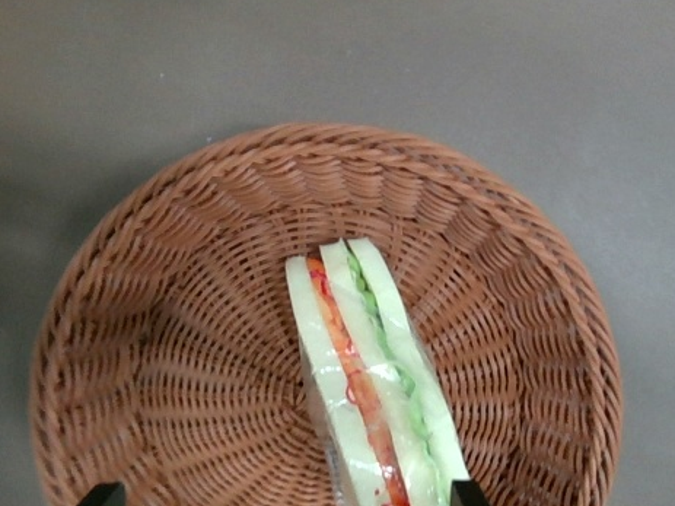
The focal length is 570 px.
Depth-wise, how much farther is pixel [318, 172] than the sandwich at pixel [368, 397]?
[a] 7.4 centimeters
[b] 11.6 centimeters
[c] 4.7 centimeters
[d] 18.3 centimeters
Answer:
c
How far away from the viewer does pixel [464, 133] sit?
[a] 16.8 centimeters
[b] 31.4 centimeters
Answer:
b
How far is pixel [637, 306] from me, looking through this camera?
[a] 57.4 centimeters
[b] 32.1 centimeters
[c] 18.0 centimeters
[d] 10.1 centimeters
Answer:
b
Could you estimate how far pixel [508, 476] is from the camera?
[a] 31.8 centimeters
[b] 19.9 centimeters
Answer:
a
